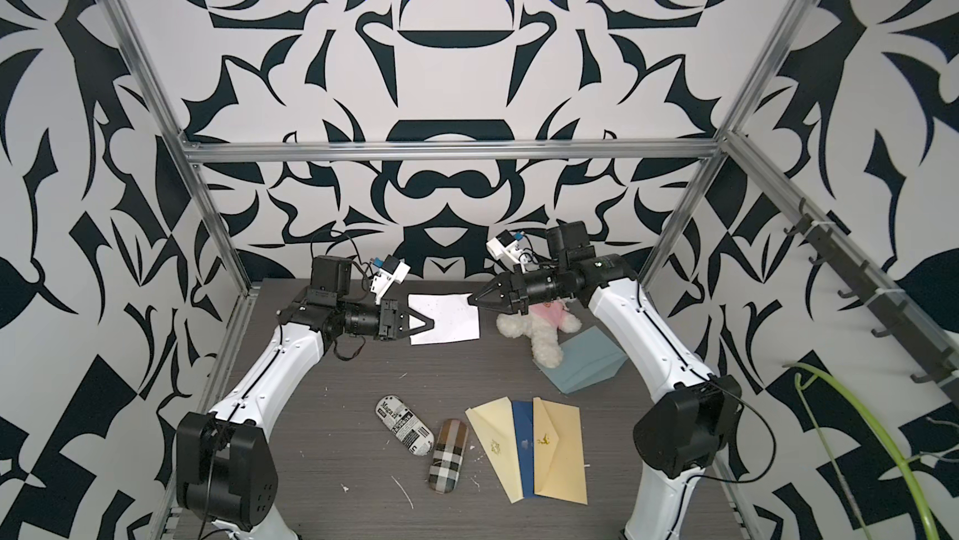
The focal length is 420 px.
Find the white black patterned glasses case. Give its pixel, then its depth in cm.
(398, 417), 92.2 cm
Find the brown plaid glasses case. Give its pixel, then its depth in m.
(446, 462), 0.859 m
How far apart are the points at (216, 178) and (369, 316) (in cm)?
60.0
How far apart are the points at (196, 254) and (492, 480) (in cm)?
86.6
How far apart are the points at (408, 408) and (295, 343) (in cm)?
42.3
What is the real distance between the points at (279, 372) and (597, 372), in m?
0.791
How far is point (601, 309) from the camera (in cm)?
60.7
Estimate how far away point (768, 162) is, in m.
0.817
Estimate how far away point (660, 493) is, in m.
0.577
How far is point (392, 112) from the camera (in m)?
0.889
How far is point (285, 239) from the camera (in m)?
1.152
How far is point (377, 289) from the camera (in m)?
0.732
